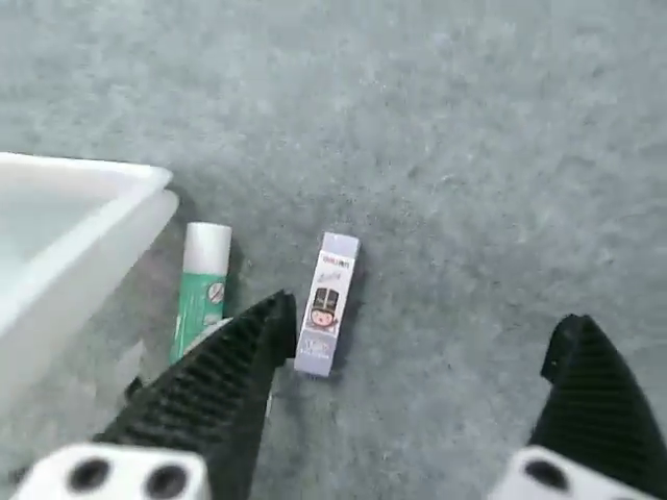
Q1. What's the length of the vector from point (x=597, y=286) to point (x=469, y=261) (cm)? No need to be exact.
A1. Roughly 5 centimeters.

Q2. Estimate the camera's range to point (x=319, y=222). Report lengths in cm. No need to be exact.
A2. Point (x=319, y=222) sits about 22 centimeters away.

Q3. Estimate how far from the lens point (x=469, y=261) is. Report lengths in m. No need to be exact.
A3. Depth: 0.21 meters.

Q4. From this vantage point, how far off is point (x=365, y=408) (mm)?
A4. I'd say 213 millimeters.

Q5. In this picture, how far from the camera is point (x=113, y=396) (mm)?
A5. Close to 226 millimeters.

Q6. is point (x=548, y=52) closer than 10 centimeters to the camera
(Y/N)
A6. N

